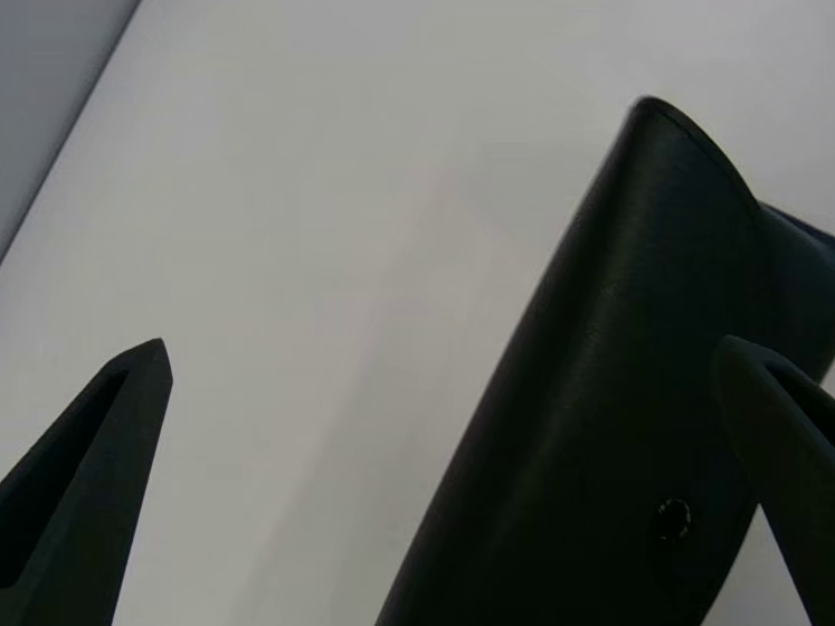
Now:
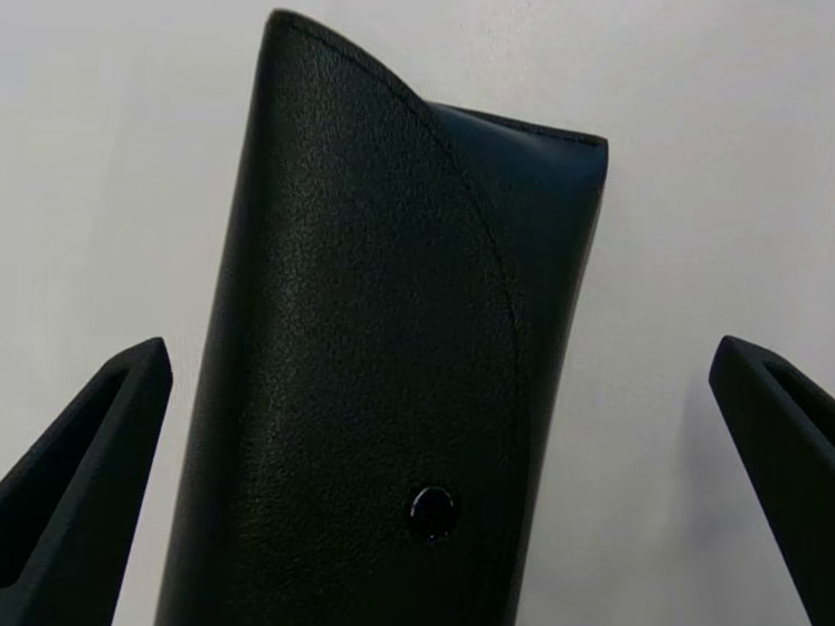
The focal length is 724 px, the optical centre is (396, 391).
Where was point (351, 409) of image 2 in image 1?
[630, 425]
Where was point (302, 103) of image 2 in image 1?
[653, 178]
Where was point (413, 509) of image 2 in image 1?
[656, 515]
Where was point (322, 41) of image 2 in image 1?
[685, 132]
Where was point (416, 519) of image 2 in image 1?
[657, 524]
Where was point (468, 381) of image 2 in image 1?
[727, 428]
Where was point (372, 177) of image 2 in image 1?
[694, 249]
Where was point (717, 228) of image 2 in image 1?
out of view
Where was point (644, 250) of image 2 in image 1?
out of view
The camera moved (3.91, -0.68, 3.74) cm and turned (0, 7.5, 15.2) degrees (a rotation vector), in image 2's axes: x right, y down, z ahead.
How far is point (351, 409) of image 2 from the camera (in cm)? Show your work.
Same point in image 1: (630, 425)
Lens distortion: small
With the camera's turn undone = (630, 425) rotated by (0, -7.5, -15.2) degrees = (531, 376)
Parallax in x = 531 - 351 = 180 px
Pixels from centre = 531 - 396 = 135 px
Depth = (focal length * move right - pixels from centre * move ahead) / parallax = (724 * 3.91 - 135 * 3.74) / 180 = (2830.84 - 504.9) / 180 = 2325.94 / 180 = 12.9 cm
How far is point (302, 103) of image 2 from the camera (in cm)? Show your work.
Same point in image 1: (653, 178)
Lens distortion: small
With the camera's turn undone = (653, 178) rotated by (0, -7.5, -15.2) degrees = (490, 139)
Parallax in x = 490 - 302 = 188 px
Pixels from centre = 490 - 396 = 94 px
Depth = (focal length * move right - pixels from centre * move ahead) / parallax = (724 * 3.91 - 94 * 3.74) / 188 = (2830.84 - 351.56) / 188 = 2479.28 / 188 = 13.2 cm
